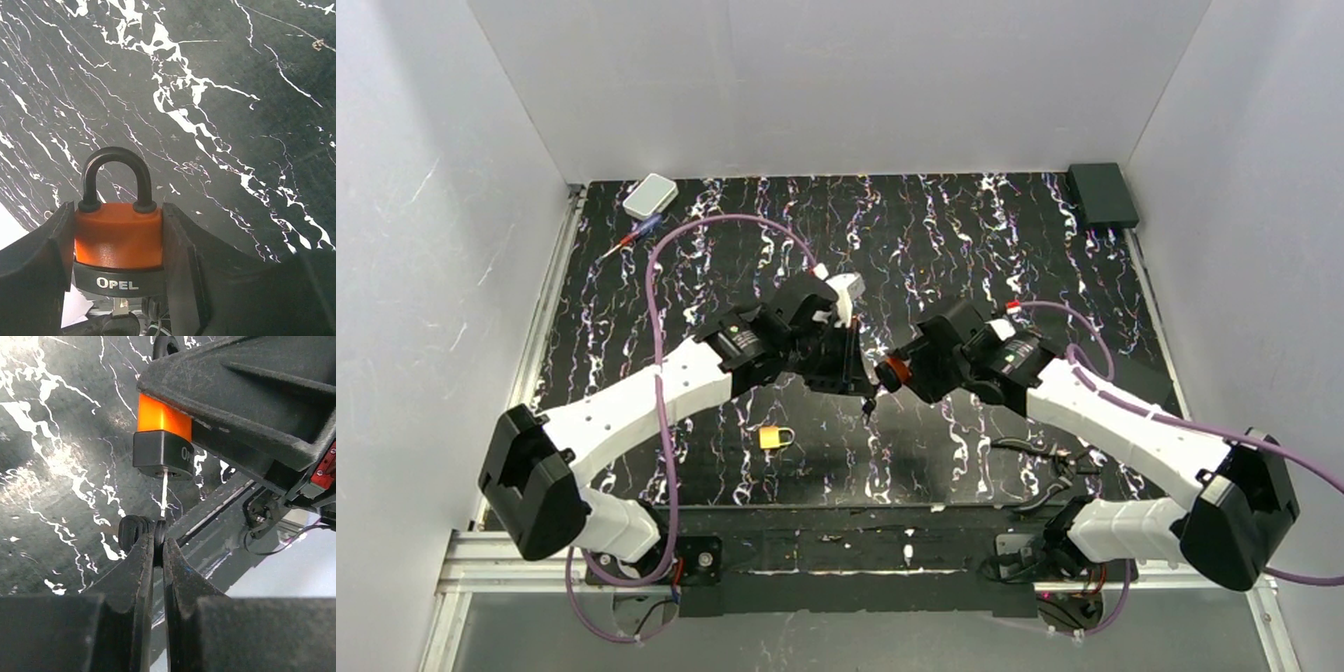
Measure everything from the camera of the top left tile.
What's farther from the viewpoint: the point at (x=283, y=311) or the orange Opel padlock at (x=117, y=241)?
orange Opel padlock at (x=117, y=241)
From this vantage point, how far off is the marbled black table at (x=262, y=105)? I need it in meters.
0.227
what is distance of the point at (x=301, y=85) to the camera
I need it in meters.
0.207
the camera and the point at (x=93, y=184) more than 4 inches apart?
yep
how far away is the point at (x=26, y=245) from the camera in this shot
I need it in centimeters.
8.5
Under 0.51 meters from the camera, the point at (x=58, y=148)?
yep
